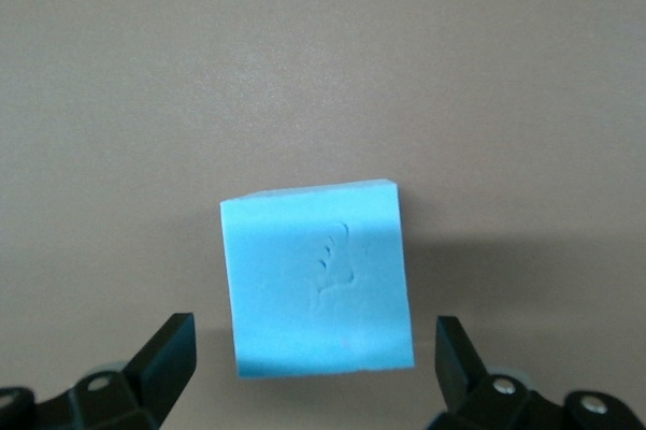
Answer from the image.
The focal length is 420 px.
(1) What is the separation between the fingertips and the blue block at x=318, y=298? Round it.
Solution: ~0.03 meters
